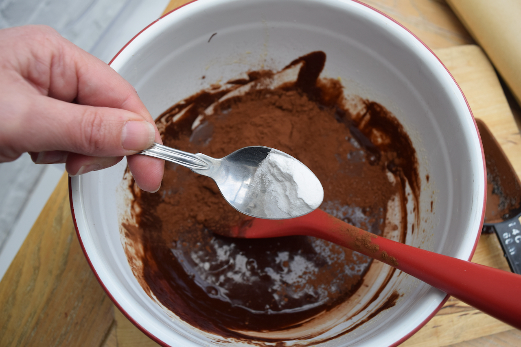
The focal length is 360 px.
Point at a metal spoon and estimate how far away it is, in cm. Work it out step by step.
Location: (238, 177)
Edge pixels: (141, 150), (319, 204)
Span in the image = sqrt((319 - 141)**2 + (204 - 150)**2) = 186 px
Physical span ~ 8.8 cm
Distance from the camera = focal length * physical span / span in the image = 360 * 8.8 / 186 = 17.0 cm
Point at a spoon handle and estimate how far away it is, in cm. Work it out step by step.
Location: (176, 157)
Edge pixels: (138, 152), (209, 165)
Span in the image = sqrt((209 - 138)**2 + (165 - 152)**2) = 72 px
Physical span ~ 3.1 cm
Distance from the camera = focal length * physical span / span in the image = 360 * 3.1 / 72 = 15.5 cm
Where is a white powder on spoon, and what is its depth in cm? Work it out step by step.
Location: (287, 186)
Edge pixels: (264, 159), (309, 211)
Span in the image = sqrt((309 - 264)**2 + (211 - 159)**2) = 69 px
Physical span ~ 3.2 cm
Distance from the camera = focal length * physical span / span in the image = 360 * 3.2 / 69 = 16.7 cm
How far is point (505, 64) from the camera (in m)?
0.208
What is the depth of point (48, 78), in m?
0.139
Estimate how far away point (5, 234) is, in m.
0.257
